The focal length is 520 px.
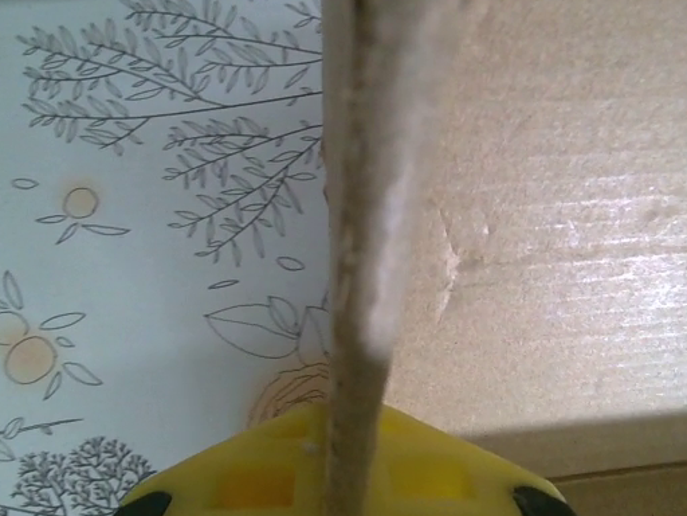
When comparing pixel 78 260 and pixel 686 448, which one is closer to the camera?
pixel 78 260

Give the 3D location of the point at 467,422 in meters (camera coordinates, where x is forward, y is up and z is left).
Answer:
(0.147, -0.046, -0.034)

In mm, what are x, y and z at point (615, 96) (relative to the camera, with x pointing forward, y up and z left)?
(150, 47, -79)

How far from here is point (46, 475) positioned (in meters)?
0.13

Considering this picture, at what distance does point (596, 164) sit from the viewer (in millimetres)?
150

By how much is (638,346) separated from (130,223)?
0.15 metres

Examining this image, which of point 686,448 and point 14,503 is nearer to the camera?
point 14,503

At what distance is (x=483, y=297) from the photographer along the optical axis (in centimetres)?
14.6

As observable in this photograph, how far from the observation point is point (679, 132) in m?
0.15

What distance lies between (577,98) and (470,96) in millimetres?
33

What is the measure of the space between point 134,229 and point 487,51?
10.7 centimetres

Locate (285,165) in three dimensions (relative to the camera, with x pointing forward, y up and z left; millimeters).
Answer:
(144, 26, 16)

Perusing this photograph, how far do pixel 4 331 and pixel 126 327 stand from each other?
0.099 feet

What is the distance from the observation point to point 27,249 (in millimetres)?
133

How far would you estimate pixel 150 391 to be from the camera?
139 mm

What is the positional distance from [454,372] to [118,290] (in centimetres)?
9.3

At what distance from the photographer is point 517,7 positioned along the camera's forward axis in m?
0.14

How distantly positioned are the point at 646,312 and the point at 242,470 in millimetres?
133

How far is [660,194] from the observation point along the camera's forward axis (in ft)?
0.50

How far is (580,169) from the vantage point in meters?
0.15
